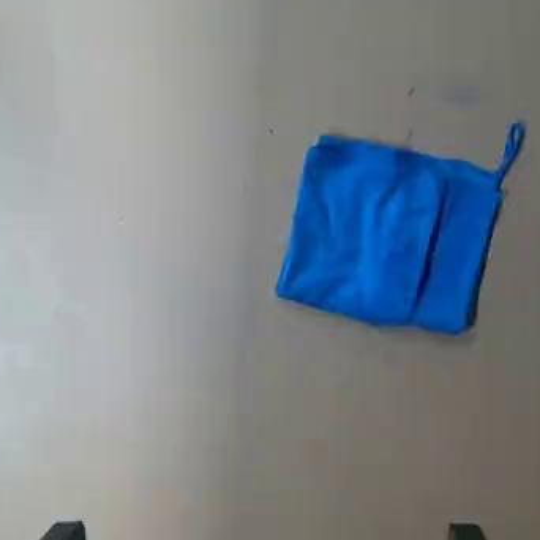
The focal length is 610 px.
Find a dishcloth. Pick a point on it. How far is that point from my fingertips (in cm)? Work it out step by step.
Where the fingertips would meet: at (271, 529), depth: about 15.6 cm
Dishcloth: at (390, 232), depth: about 52.8 cm
Forward = object depth - fingertip depth = 52.8 - 15.6 = 37.2 cm
Right of the fingertips: about 8.2 cm
Down from the fingertips: about -12.6 cm
Distance = sqrt(forward^2 + right^2 + down^2) = sqrt(37.2^2 + 8.2^2 + (-12.6)^2) = 40.1 cm
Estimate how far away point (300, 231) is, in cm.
53.3
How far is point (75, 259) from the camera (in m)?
0.560
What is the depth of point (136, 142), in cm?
53.7
